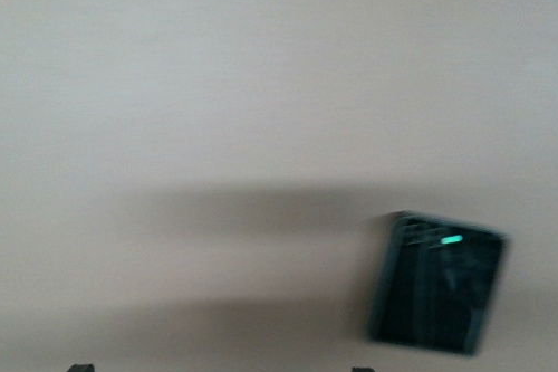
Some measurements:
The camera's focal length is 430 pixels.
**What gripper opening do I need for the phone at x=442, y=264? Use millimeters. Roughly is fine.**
I'd say 70 mm.

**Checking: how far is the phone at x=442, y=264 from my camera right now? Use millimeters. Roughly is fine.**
Depth: 253 mm.

